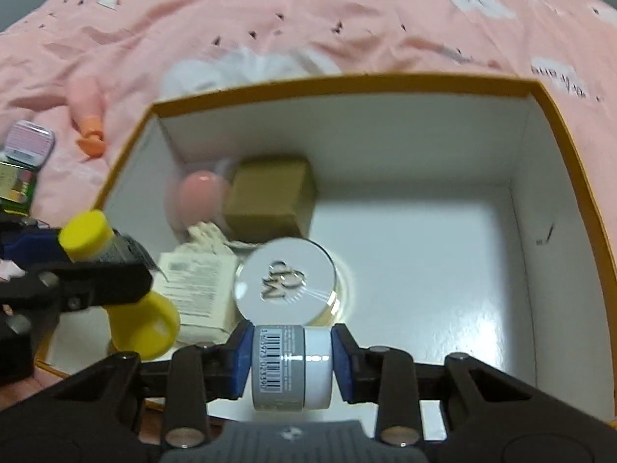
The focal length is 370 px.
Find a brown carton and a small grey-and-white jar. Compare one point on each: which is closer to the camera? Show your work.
Brown carton: pixel (272, 200), depth: about 27.4 cm
Small grey-and-white jar: pixel (291, 367), depth: about 12.1 cm
Comparison: 12.1 < 27.4
Closer to the camera: small grey-and-white jar
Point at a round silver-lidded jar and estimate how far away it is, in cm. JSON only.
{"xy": [287, 281], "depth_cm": 25.7}
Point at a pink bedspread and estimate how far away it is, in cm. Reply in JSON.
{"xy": [349, 2], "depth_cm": 45.2}
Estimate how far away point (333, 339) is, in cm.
12.4
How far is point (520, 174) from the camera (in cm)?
24.8
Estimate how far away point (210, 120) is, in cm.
27.6
